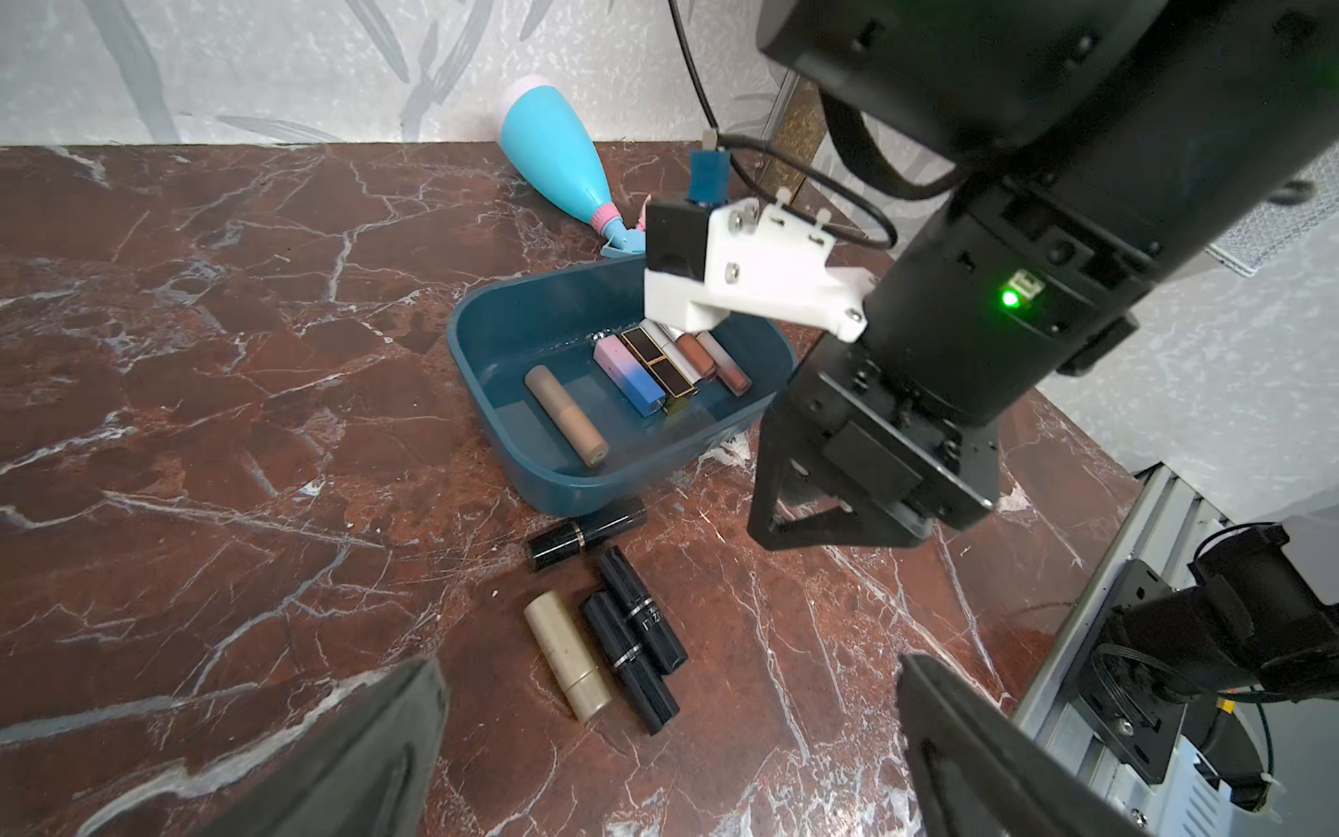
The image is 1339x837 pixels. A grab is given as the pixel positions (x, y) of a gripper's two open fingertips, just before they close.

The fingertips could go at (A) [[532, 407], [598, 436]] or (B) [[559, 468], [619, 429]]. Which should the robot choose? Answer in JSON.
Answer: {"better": "B", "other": "finger_hits_object"}

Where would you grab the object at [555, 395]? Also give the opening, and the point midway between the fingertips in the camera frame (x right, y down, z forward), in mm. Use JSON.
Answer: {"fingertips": [[534, 436], [594, 408]], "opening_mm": 53, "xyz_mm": [-76, 4, 355]}

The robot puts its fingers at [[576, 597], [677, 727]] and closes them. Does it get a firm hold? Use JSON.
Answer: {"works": true}

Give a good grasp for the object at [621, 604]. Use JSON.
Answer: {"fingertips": [[581, 585], [692, 700]]}

